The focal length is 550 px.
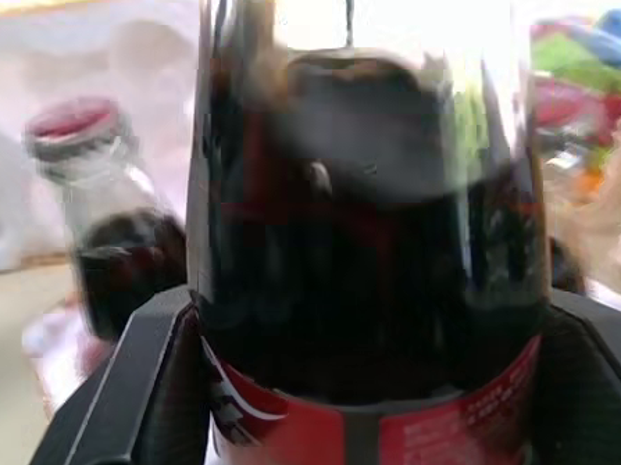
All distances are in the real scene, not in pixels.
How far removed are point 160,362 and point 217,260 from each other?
1.5 cm

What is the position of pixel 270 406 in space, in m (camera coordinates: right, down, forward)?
(-0.005, 0.021, 0.065)

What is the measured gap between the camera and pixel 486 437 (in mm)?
68

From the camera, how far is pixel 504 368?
6.6cm

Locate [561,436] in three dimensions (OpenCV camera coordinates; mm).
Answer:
(33, 27, 73)

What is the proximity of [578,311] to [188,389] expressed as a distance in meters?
0.054

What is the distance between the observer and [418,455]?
0.211 feet

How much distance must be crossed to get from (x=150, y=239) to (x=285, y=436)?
0.123 m

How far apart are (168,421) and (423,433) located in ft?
0.099

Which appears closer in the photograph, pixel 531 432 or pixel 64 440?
pixel 64 440

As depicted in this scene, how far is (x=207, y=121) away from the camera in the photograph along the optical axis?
6.8 cm

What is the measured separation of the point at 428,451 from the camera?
6.4 cm

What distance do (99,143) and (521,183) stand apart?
0.427ft

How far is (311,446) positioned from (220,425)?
0.016 meters

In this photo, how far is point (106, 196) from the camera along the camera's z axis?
0.165m

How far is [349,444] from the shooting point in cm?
6.3

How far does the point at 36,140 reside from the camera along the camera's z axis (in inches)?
6.18

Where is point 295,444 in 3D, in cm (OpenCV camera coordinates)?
(-0.2, 2.6, 6.5)

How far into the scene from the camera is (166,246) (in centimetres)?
18.1
